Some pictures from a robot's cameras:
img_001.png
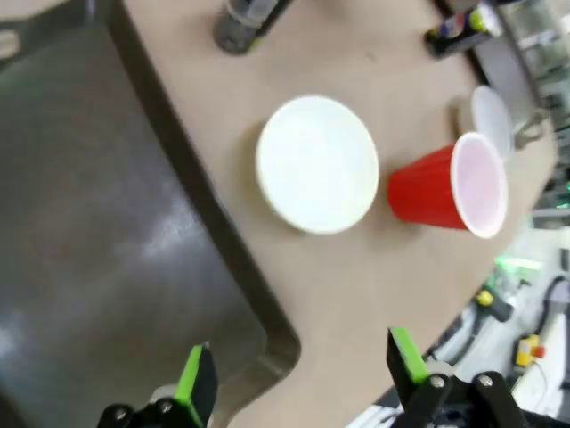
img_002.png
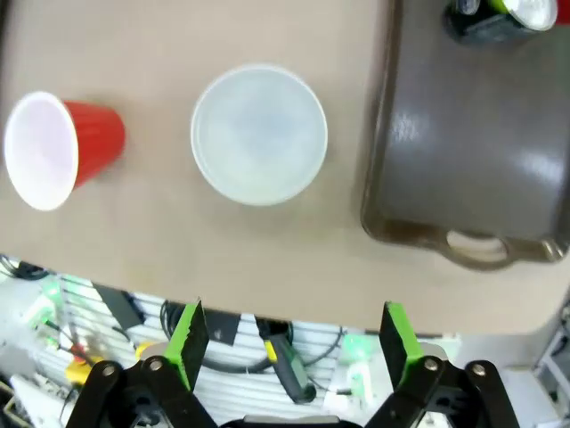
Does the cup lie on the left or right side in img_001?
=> right
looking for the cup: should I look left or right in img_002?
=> left
